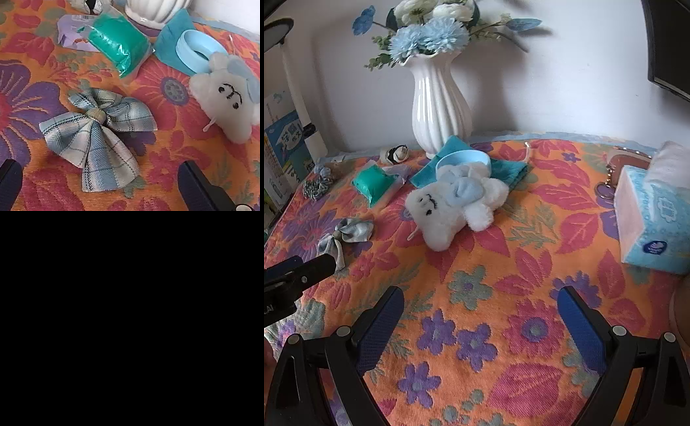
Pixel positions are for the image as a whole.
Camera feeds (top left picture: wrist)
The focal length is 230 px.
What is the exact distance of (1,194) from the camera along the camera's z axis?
79 millimetres

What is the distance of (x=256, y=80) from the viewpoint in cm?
20.1

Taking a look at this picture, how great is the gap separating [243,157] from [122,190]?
0.395ft

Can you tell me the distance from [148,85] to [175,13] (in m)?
0.123

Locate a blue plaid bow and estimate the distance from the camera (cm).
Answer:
[97, 133], 14.0 cm

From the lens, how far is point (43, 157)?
0.133 meters

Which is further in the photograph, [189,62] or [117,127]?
[189,62]

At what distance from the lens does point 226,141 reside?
19.5 centimetres

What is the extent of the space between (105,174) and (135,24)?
216 mm

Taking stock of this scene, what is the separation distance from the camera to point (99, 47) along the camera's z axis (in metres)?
0.187

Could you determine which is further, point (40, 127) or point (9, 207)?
point (40, 127)

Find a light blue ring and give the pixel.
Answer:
[200, 45]

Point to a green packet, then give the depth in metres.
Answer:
(119, 39), 0.184 metres

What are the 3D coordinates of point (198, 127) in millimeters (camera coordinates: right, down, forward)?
(60, 19, 194)

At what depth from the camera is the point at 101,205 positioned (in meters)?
0.126

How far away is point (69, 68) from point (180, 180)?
0.133 m

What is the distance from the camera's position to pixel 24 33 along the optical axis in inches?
8.16

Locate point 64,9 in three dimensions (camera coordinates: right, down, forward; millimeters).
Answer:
(-78, -119, 258)

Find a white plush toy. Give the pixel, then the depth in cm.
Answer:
[232,97], 18.9 cm

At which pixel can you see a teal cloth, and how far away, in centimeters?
(175,37), 26.5 centimeters

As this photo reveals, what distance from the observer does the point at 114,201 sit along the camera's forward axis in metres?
0.130

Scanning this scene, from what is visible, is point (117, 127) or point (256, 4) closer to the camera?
point (117, 127)
